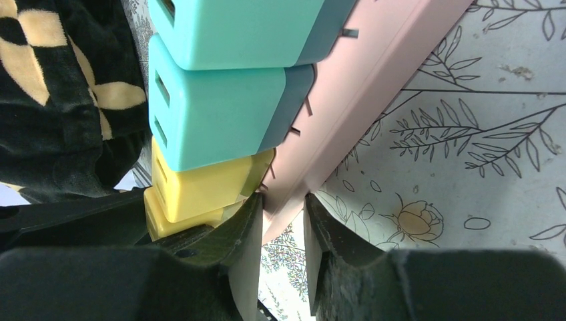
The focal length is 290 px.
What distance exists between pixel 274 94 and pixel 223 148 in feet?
0.081

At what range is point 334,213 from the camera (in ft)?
0.493

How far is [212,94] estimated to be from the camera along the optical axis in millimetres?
76

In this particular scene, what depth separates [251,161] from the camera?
12.0 centimetres

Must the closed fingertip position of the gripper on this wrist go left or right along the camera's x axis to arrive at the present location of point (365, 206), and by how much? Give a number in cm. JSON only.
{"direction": "right", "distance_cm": 3.7}

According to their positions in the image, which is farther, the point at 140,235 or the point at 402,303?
the point at 140,235

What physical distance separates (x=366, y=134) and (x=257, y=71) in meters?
0.059

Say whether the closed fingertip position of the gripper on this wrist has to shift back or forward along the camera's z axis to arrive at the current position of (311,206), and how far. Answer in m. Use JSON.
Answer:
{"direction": "back", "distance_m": 0.031}

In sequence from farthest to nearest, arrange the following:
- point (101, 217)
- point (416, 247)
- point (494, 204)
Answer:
point (101, 217)
point (416, 247)
point (494, 204)

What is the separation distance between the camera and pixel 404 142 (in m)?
0.108

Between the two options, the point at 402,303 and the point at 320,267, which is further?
the point at 320,267

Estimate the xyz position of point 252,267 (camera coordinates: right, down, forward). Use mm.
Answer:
(-11, 33, 92)

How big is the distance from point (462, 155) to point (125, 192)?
0.503 feet

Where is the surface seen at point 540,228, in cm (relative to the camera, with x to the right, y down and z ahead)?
(7.3, 1.8, 8.1)

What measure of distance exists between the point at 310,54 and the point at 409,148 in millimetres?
52

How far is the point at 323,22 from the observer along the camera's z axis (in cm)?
7.7

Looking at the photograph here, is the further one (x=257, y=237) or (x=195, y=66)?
(x=257, y=237)

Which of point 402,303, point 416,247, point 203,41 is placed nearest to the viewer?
point 402,303

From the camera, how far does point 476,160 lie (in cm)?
9.0

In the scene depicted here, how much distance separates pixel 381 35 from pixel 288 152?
0.057 m

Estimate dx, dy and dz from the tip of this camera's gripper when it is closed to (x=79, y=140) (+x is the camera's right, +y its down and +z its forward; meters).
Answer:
(-0.233, -0.045, 0.174)

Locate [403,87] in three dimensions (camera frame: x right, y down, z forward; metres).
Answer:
(0.042, -0.027, 0.102)

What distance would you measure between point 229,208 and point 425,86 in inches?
4.15

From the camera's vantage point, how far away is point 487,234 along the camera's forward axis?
9.3 centimetres

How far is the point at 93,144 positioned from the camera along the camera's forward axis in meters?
0.328

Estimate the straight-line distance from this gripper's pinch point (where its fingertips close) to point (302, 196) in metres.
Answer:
0.014

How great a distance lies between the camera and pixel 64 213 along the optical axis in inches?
5.27
